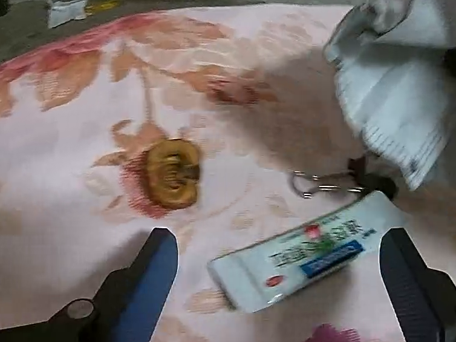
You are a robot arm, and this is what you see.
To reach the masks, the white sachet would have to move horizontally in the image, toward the right.
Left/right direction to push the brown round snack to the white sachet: right.
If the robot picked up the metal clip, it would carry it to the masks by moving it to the right in the frame.
